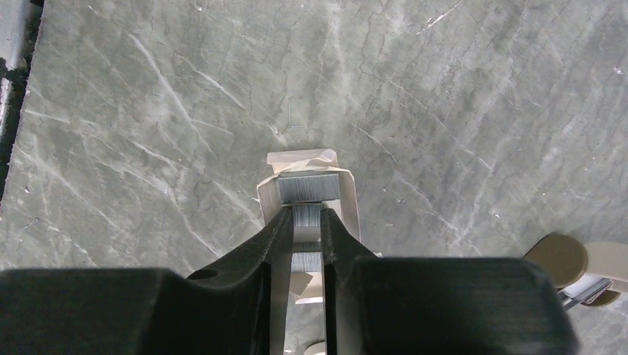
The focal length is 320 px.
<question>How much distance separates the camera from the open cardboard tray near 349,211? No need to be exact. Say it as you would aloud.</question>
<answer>Six inches</answer>
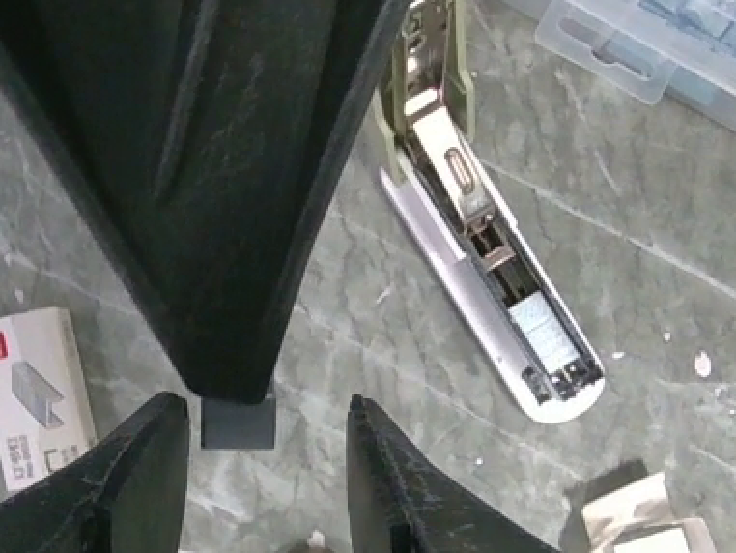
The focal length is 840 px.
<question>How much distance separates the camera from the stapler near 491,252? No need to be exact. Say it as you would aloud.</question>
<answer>Ten inches</answer>
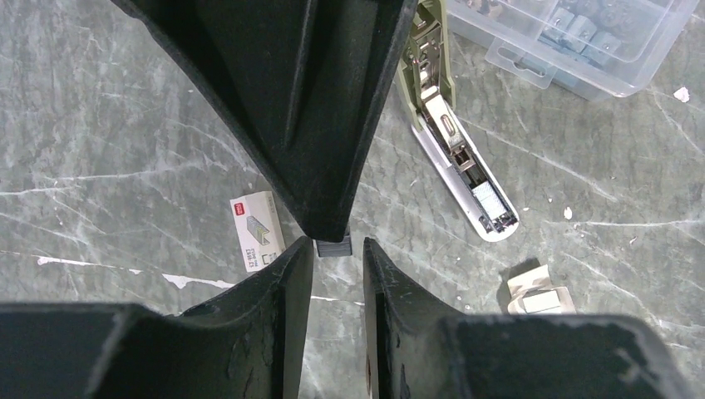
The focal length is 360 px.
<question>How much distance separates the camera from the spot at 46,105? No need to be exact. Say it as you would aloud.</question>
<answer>Eleven inches</answer>
